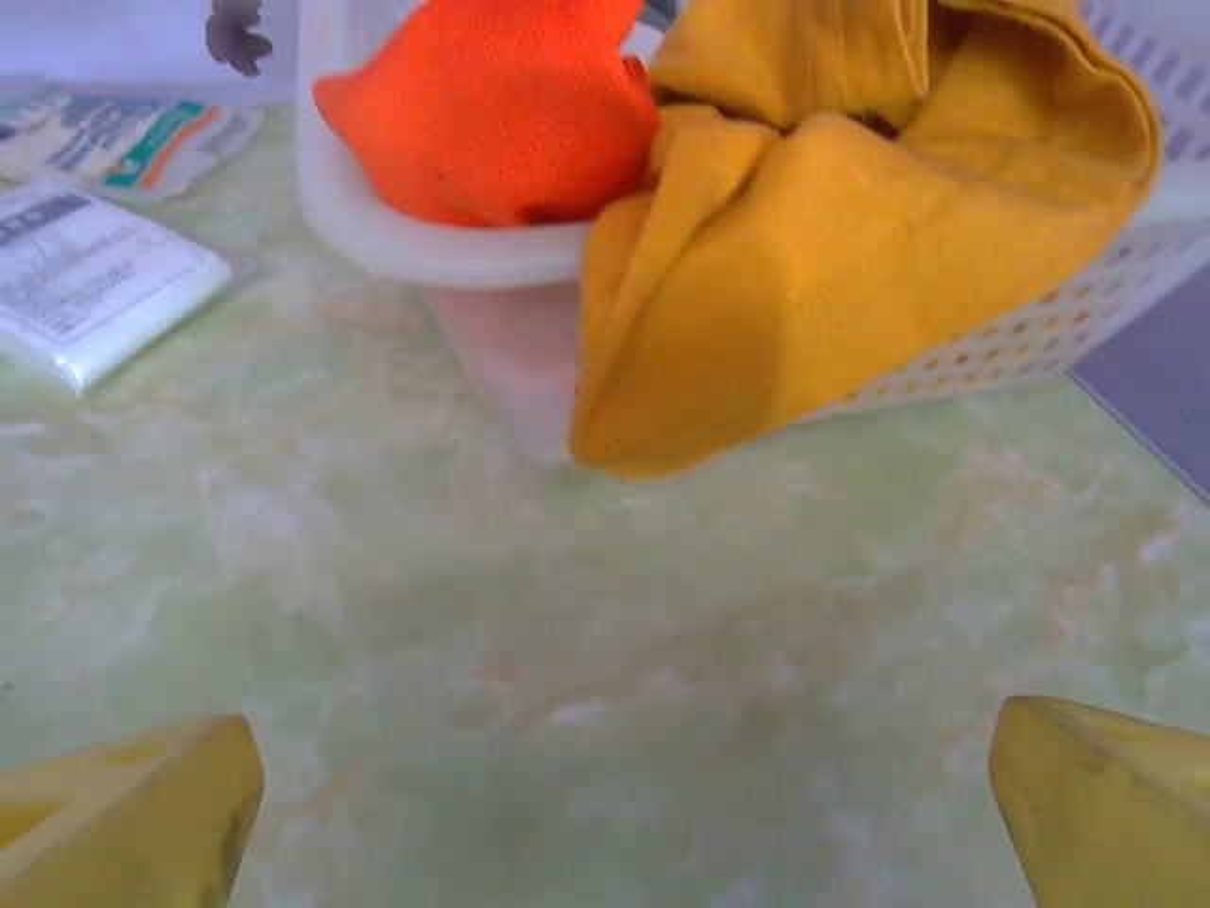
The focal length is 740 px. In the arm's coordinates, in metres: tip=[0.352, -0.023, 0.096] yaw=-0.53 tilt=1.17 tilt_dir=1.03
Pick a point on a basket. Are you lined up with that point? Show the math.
Basket: pixel (1023, 350)
Going straight down, the gripper lands at: (614, 896)
Gap right in the picture ≈ 0.132 m
Gap up in the picture ≈ 0.146 m
Picture right, in the arm's axes = (cos(yaw), sin(yaw)) = (cos(-0.53), sin(-0.53)) = (0.863, -0.506)
Picture up, in the arm's axes = (-sin(yaw), cos(yaw)) = (0.506, 0.863)
Move = gap right * picture right + gap up * picture up = 0.132 * (0.863, -0.506) + 0.146 * (0.506, 0.863) = (0.188, 0.059) m
Goal = tip + move = (0.352, -0.023) + (0.188, 0.059) = (0.540, 0.036) m
Distance to move = sqrt(0.188^2 + 0.059^2) = 0.197 m
Lined up (within 0.02 m)? 0.197 >= 0.02, so no
